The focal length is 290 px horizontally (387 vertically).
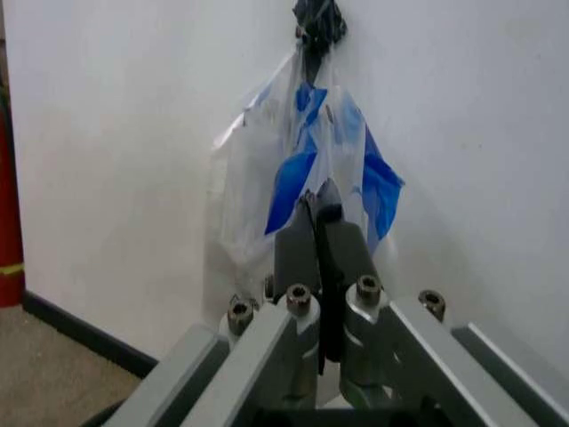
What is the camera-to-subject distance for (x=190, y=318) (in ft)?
1.953

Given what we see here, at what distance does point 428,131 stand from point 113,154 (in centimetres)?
60.6

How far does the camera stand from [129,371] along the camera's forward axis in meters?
0.679

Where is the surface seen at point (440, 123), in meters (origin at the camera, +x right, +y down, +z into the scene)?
(0.219, -0.096, 0.396)

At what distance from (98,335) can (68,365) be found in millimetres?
76

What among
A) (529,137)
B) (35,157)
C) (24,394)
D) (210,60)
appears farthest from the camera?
(35,157)

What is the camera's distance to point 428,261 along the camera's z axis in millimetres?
424

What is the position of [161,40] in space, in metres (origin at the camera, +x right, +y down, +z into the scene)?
(-0.227, -0.246, 0.537)

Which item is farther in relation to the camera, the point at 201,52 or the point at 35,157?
the point at 35,157

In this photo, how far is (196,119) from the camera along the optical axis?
1.744 feet

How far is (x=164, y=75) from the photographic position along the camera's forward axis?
54.4 centimetres

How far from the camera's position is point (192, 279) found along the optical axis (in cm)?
58.2

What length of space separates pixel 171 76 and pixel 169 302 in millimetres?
345

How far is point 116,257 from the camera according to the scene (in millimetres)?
652

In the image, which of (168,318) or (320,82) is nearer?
(320,82)

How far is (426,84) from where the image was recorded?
0.396 m

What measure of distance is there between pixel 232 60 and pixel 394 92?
0.876 feet
